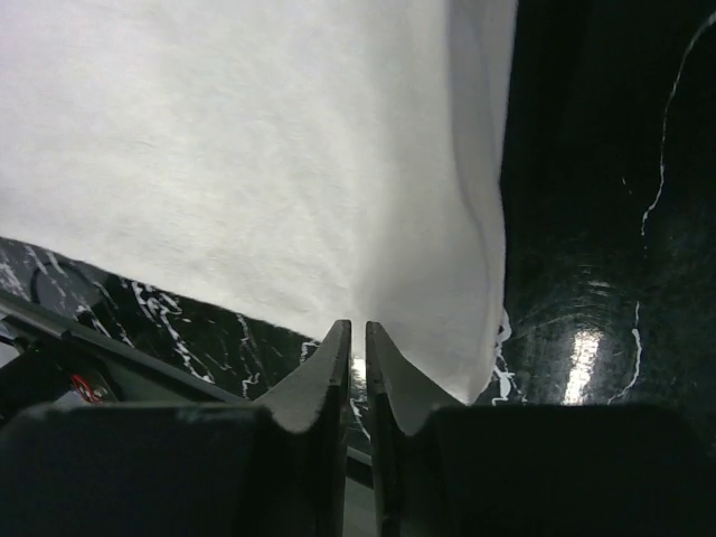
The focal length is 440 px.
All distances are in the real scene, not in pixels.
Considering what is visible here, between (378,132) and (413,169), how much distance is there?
0.015 m

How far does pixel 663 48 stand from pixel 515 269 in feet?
0.226

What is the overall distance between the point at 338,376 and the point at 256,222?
94 millimetres

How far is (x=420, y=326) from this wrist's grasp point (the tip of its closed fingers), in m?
0.032

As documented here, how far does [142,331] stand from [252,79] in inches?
10.05

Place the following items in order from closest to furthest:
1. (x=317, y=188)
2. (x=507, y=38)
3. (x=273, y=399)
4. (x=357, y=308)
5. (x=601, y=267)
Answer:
(x=273, y=399) → (x=507, y=38) → (x=601, y=267) → (x=317, y=188) → (x=357, y=308)

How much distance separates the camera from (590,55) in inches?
3.92

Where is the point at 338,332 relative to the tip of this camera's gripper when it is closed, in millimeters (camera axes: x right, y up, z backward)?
(-5, 2, 19)

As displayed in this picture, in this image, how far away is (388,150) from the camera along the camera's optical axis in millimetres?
135

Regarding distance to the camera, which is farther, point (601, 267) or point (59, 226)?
point (59, 226)

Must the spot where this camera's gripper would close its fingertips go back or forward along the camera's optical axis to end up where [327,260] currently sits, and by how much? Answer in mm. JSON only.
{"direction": "forward", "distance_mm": 24}

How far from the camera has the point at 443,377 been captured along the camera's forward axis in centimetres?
18.0

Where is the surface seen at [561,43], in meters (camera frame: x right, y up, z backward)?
(0.046, 0.054, -0.101)

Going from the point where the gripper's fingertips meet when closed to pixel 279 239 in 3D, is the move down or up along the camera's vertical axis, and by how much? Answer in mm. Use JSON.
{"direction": "up", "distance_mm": 33}

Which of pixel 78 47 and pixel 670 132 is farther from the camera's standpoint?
pixel 78 47

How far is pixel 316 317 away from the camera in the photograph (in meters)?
0.194

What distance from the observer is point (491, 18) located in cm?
10.4

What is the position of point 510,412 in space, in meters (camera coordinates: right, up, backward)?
(0.012, -0.011, -0.034)

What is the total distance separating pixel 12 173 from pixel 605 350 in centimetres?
31.0

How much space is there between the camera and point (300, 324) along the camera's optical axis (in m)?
0.200

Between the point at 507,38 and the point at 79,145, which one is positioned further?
the point at 79,145

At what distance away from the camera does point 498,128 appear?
11.8cm

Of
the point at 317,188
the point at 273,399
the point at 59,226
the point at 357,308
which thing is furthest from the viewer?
the point at 59,226

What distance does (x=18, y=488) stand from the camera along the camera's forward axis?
0.031 metres

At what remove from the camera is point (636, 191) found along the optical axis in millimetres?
111

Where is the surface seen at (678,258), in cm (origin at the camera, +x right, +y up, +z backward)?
(8.3, 0.4, -11.4)
